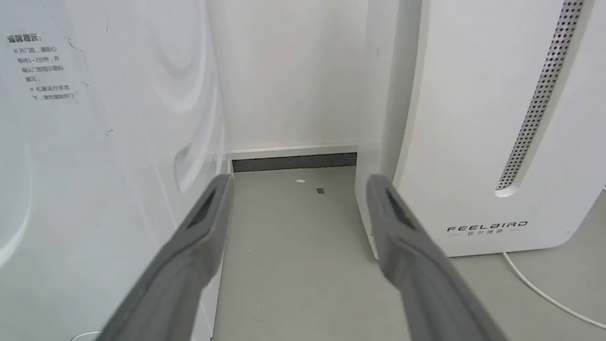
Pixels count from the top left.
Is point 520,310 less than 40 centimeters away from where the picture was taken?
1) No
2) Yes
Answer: 1
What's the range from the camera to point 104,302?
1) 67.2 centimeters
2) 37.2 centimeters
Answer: 2
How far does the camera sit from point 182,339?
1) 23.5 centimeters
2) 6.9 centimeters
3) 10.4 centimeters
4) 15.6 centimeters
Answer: 2
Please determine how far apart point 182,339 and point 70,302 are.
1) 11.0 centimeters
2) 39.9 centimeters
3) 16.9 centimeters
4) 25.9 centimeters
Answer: 2
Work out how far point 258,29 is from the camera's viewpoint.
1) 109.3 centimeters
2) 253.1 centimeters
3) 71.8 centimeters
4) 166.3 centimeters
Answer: 3
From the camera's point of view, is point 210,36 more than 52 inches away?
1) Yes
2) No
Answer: 2
